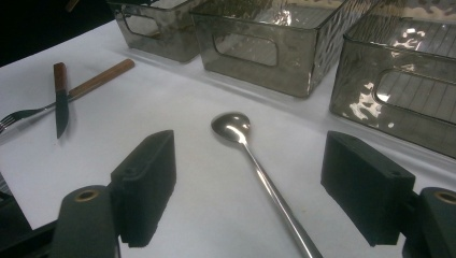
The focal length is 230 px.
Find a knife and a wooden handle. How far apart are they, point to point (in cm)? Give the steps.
Knife: pixel (62, 113), depth ≈ 28.2 cm
Wooden handle: pixel (126, 65), depth ≈ 34.9 cm
Offset across the image ≈ 9.1 cm
Depth offset = 34.9 - 28.2 = 6.7 cm
Straight-line distance = √(offset across the image² + depth offset²) = √(9.1² + 6.7²) = 11.3 cm
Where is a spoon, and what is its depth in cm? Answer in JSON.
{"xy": [230, 125], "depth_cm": 23.8}
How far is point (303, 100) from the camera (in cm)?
25.0
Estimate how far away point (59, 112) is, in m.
0.283
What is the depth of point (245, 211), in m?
0.174
